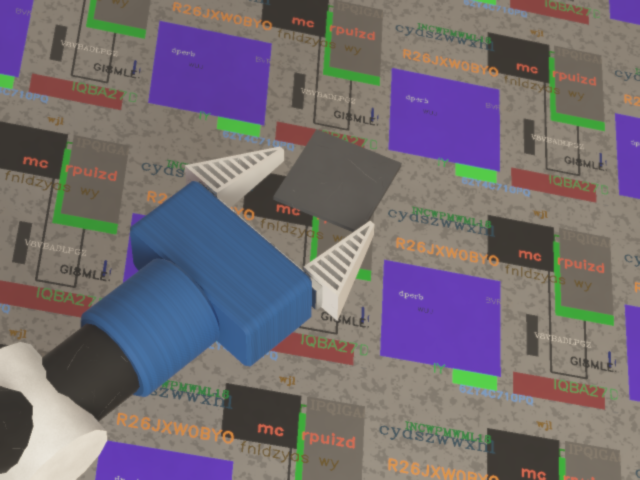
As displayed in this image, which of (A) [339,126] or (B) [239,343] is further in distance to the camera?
(A) [339,126]

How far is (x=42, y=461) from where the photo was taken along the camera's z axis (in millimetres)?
1108

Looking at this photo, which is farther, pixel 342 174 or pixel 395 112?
pixel 395 112

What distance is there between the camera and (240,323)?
1.169 m

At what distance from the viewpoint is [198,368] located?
4.412 feet

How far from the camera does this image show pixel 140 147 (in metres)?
1.446

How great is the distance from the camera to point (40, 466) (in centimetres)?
110.7

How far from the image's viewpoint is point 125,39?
1.504m

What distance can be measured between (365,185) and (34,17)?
37.7cm

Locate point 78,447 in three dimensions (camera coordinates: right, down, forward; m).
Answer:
(-0.146, 0.125, 1.130)

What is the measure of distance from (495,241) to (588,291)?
0.083 m

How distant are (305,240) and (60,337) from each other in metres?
0.212

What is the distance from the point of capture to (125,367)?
115.6 cm

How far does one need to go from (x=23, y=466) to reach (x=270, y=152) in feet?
0.942

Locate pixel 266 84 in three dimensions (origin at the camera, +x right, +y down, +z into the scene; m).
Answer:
(-0.043, -0.125, 1.512)

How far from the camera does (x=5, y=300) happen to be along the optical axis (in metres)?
1.339
